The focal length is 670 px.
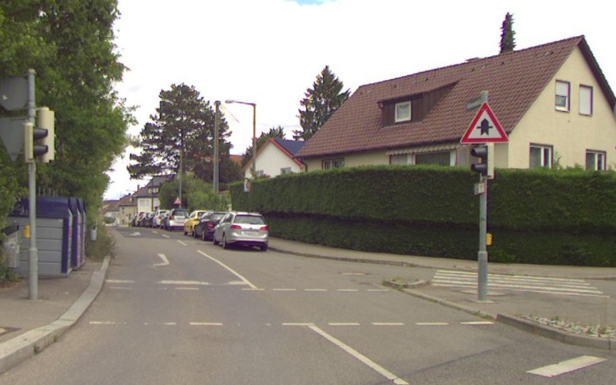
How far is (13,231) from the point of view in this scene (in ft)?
39.6

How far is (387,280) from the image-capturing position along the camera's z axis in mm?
16026

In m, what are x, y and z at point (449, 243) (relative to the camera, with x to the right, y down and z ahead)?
(4.64, 1.69, 24.20)

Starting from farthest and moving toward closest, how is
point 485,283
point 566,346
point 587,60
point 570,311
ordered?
point 587,60, point 485,283, point 570,311, point 566,346

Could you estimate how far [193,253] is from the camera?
848 inches

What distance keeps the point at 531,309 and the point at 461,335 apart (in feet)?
10.2

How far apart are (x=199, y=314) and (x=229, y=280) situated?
15.2 feet

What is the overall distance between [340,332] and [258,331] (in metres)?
1.08

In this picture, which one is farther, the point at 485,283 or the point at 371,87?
the point at 371,87

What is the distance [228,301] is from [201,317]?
1808 mm

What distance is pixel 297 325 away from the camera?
31.6 ft

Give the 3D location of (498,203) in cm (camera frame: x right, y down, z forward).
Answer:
(597, 36, 2348)

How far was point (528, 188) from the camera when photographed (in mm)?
23381

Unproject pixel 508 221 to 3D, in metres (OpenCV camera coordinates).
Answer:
(6.28, 0.94, 23.52)

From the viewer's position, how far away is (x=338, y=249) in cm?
2482

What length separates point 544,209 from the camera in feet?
76.4

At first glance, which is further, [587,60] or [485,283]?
[587,60]

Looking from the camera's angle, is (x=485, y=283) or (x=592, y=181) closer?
(x=485, y=283)

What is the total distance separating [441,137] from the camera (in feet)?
107

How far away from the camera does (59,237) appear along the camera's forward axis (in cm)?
1352

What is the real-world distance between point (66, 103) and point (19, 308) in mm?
9713

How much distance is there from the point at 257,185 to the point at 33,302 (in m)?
27.4

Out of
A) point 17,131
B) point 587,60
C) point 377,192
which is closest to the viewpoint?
point 17,131
